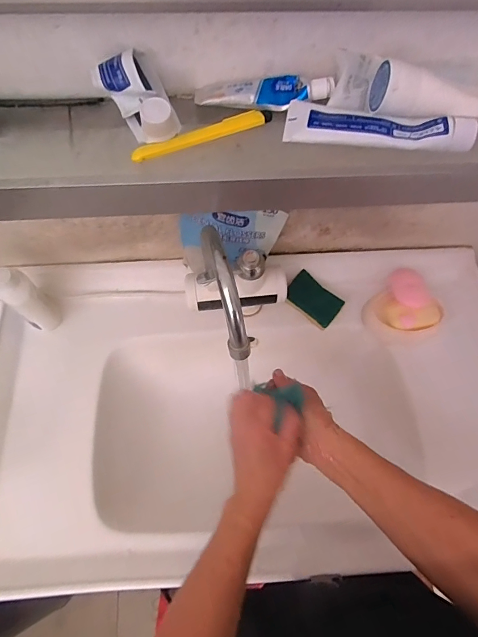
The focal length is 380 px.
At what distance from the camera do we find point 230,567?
0.366 m

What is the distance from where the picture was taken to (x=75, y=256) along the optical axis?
0.622 m

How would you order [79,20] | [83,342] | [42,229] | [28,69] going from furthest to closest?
[83,342] > [42,229] > [28,69] > [79,20]

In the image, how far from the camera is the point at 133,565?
0.495 m

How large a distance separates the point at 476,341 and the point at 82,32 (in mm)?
655

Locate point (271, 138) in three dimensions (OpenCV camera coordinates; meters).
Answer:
(0.031, -0.168, 0.355)

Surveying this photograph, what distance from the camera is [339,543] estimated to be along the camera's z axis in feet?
1.569

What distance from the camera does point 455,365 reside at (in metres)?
0.609

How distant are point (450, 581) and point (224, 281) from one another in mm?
332

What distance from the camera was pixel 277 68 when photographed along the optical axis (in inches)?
14.25

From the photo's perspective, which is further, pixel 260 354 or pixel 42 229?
pixel 260 354

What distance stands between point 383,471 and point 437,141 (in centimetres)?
32.5

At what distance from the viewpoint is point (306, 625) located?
36.3cm

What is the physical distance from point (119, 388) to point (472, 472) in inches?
20.92

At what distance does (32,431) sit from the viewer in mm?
568

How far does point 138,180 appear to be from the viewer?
328mm

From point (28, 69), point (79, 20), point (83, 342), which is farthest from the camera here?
point (83, 342)

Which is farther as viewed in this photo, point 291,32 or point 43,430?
point 43,430

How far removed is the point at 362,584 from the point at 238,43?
20.85 inches

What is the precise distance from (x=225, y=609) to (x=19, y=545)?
1.038 feet

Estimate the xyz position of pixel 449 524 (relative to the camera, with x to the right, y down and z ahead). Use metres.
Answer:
(0.191, 0.187, 0.345)

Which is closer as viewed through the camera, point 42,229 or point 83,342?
point 42,229

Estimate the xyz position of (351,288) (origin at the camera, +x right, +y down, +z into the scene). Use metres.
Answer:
(0.198, -0.053, 0.672)
